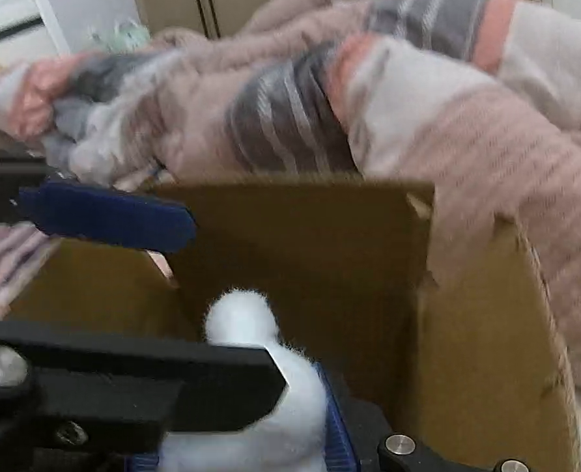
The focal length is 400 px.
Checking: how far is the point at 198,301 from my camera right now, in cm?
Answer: 21.4
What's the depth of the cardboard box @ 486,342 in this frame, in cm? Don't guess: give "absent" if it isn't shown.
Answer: 11.7
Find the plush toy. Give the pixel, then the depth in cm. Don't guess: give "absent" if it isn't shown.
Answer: 245,446, 8.1 centimeters
